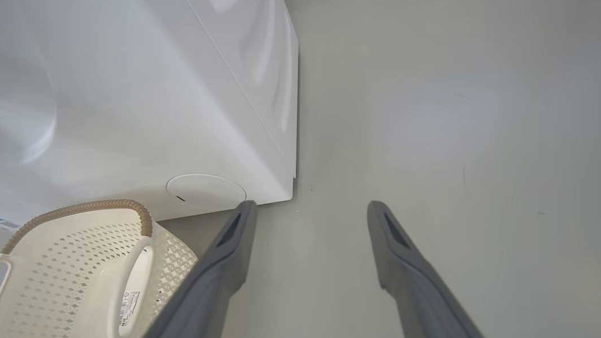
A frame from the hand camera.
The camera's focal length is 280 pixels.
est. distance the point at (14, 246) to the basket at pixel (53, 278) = 80 mm.
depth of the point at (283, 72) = 458 mm.
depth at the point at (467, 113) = 404 mm.
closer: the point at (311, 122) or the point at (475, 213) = The point at (475, 213).
